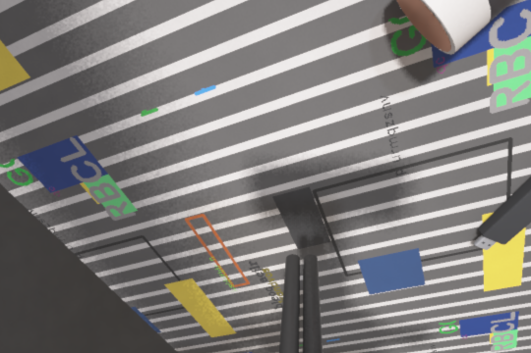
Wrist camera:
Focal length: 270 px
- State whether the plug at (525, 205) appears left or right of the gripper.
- right
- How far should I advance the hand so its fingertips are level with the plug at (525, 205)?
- 1.1 in
